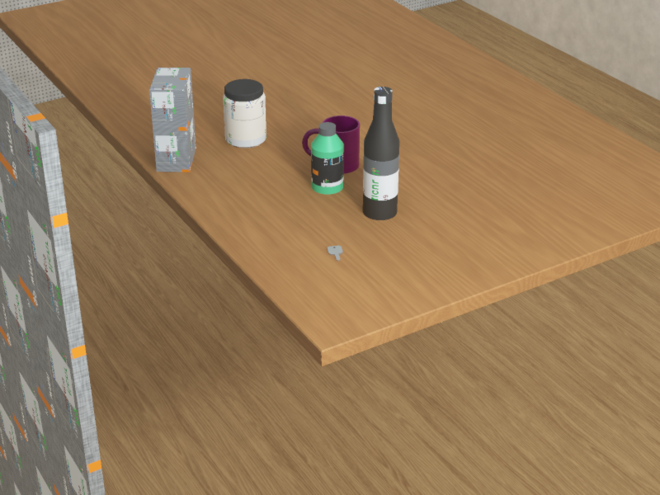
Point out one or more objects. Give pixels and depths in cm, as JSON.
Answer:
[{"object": "bottle", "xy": [381, 160], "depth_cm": 201.2}, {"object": "box", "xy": [172, 119], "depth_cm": 215.9}]

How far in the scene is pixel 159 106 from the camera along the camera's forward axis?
2146 millimetres

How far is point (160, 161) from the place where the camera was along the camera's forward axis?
7.237 feet

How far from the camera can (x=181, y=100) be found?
213.8 cm

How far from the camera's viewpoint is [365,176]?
2.049 meters

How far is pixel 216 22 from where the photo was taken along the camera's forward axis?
2.820 m

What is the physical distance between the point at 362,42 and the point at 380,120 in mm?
777

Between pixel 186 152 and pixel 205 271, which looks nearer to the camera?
pixel 186 152

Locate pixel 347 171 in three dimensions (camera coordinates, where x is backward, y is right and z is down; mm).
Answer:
(-2213, 33, -140)

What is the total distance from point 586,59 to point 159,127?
2.919 meters

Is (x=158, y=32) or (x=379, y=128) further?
(x=158, y=32)

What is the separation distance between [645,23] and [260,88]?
2.551 metres

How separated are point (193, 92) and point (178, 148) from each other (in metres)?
0.341

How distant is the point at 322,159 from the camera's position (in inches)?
83.22

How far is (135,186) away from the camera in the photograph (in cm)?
391.1

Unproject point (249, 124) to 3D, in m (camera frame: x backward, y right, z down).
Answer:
(-2.264, -0.151, -0.230)

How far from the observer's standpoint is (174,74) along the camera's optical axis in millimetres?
2181

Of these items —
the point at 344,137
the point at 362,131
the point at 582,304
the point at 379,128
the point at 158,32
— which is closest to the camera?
the point at 379,128
